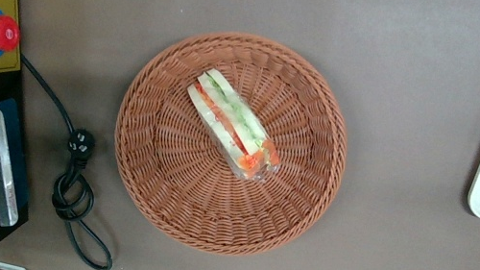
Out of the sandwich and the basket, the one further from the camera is the basket.
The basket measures 29.6 cm across.
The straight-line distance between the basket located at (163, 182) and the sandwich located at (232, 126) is 15.7 cm.
